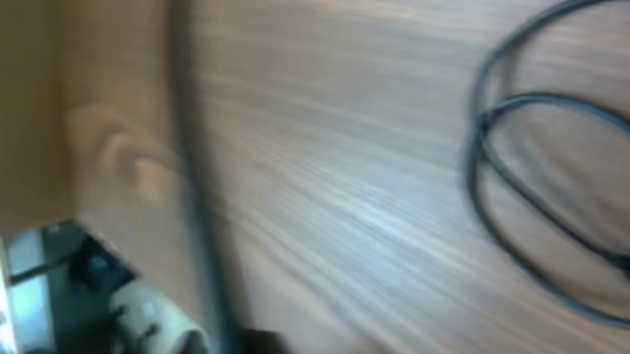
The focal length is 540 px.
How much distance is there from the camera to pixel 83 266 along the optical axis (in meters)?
2.209

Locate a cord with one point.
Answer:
[183, 110]

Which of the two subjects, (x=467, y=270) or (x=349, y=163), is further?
(x=349, y=163)

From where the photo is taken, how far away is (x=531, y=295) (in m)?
0.354

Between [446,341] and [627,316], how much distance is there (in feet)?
0.406

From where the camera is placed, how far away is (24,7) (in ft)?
2.198

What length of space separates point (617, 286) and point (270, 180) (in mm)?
272

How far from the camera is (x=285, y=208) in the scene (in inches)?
19.16

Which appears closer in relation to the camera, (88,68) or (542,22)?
(542,22)

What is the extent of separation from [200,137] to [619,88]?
0.371m

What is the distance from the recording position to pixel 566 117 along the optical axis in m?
0.310

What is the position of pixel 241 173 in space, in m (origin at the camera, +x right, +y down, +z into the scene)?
(-0.071, -0.003, 0.514)

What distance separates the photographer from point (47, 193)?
799 millimetres

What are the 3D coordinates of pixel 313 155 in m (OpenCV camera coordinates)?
(-0.003, -0.018, 0.444)

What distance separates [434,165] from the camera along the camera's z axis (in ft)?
1.219

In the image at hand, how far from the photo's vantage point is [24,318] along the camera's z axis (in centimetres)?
241.6

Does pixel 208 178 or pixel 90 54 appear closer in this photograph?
pixel 208 178

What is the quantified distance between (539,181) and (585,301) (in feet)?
0.238
